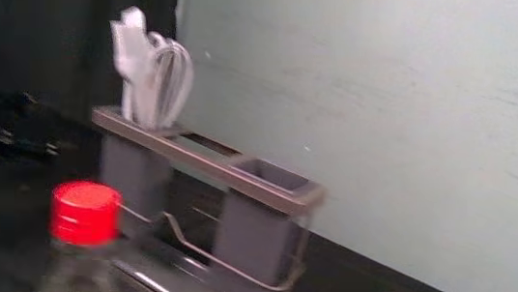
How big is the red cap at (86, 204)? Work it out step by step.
True size ~ 3.3 cm
Endpoints: (83, 244), (88, 182)
Apparent size = sqrt((88 - 83)**2 + (244 - 182)**2) = 62 px
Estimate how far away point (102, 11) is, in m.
0.859
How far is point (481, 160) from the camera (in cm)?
74.2
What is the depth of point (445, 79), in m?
0.740
